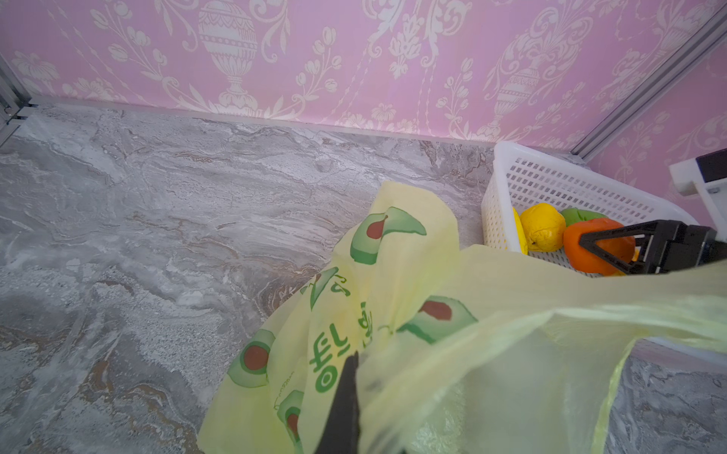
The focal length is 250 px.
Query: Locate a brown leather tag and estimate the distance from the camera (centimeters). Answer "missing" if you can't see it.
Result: missing
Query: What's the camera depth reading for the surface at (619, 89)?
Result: 58.5 centimeters.
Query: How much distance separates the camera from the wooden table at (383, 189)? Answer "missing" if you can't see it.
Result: missing
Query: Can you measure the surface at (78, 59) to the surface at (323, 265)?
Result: 46.9 centimeters.
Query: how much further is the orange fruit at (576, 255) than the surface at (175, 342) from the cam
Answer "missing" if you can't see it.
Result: 10.3 centimeters.
